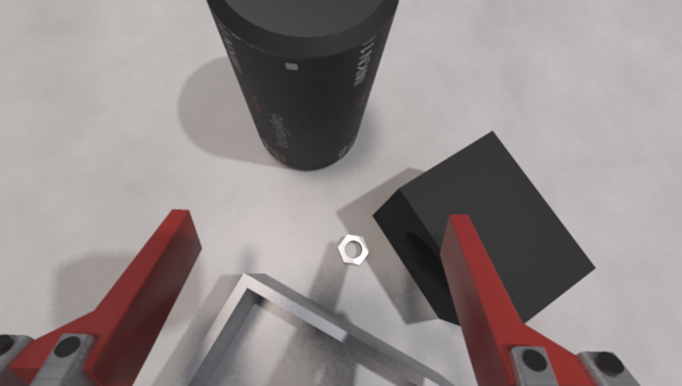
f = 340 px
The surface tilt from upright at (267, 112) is 0°.
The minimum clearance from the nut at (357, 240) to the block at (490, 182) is 14 mm.
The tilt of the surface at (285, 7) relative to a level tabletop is 0°.
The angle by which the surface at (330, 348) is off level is 0°.
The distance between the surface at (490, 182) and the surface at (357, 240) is 83 mm.
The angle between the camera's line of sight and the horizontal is 76°.
